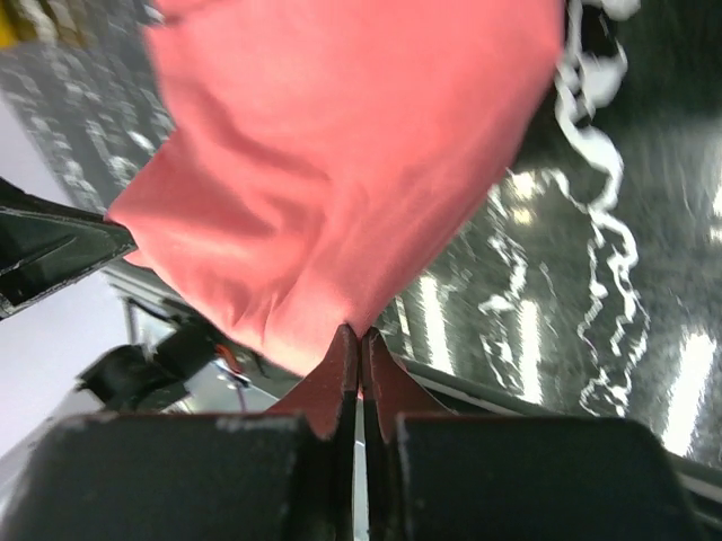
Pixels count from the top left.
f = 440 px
Checking: how far is point <606, 161> from my camera right now?
(a) 383 mm
(b) 181 mm
(c) 813 mm
(d) 85 mm
(b) 181 mm

Checking: how far is point <266, 258> from my camera right now?
(a) 440 mm
(b) 248 mm
(c) 780 mm
(b) 248 mm

Checking: how far is point <533, 59> from my camera right now?
(a) 324 mm
(b) 48 mm
(c) 90 mm
(d) 171 mm
(d) 171 mm

Checking: how far is point <694, 302> from my camera right now?
(a) 296 mm
(b) 460 mm
(c) 190 mm
(c) 190 mm

Checking: how far is point <147, 398> from my camera right now?
(a) 493 mm
(b) 812 mm
(a) 493 mm

Checking: how far is point <544, 23> from my camera right now?
(a) 164 mm
(b) 252 mm
(a) 164 mm

